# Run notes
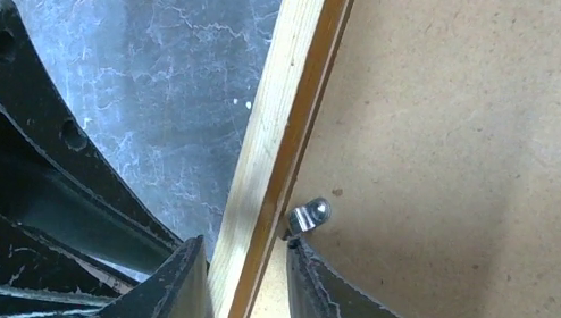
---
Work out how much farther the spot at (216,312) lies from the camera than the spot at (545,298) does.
62 mm
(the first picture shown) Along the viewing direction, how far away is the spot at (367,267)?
137 mm
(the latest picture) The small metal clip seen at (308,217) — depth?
149 mm
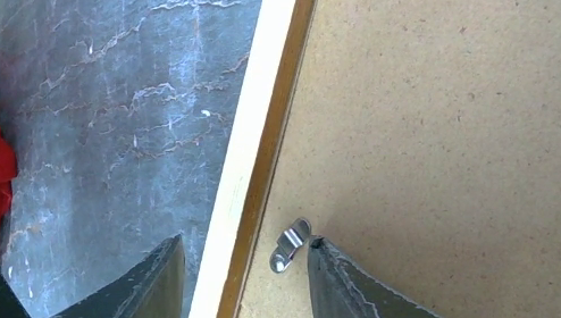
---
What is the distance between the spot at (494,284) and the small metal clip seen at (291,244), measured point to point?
64 mm
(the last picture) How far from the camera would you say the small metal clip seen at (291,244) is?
161 mm
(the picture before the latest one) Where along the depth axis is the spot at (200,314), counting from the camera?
131 mm
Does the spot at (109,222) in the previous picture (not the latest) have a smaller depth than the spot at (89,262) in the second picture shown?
yes
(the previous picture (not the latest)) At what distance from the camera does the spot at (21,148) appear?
131 mm
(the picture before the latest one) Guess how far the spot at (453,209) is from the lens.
119 mm
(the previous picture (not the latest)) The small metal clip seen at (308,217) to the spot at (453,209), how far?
45 mm
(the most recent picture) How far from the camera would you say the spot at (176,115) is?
228 mm
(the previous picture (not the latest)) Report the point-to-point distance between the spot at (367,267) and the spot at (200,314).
48 mm
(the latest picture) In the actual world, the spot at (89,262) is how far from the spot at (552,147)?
252 mm
